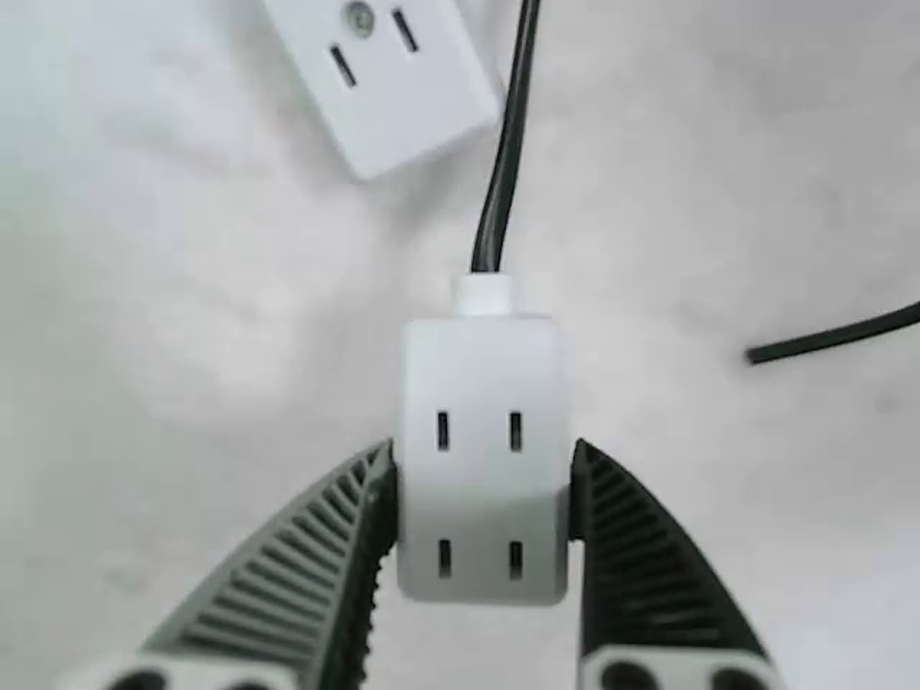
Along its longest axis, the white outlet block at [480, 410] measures 4.9 cm.
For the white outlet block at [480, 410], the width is 2.9 cm.
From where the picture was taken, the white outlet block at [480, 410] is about 11.1 cm away.
